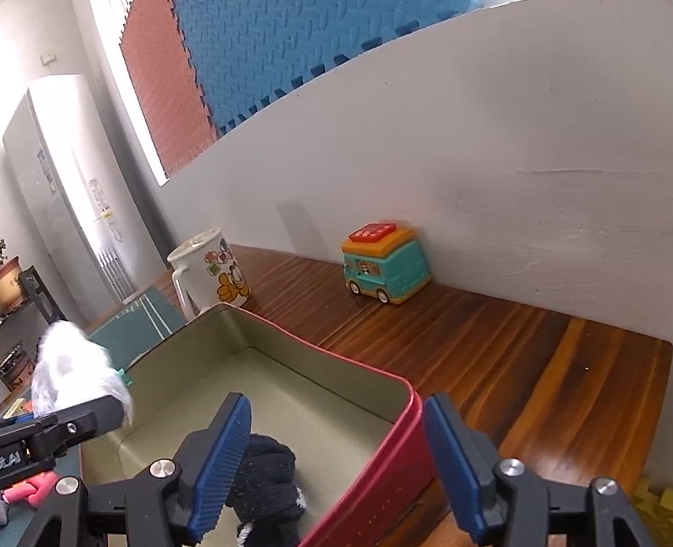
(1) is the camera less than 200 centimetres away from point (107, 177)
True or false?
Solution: True
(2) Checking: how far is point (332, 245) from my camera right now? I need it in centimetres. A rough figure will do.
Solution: It's about 46 centimetres away.
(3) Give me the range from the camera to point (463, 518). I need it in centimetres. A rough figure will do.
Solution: Around 7 centimetres.
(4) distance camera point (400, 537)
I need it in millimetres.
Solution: Roughly 133 millimetres from the viewpoint.
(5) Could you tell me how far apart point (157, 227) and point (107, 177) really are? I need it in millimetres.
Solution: Roughly 353 millimetres in a straight line.
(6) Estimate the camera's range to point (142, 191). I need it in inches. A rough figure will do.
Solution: Somewhere near 56 inches.
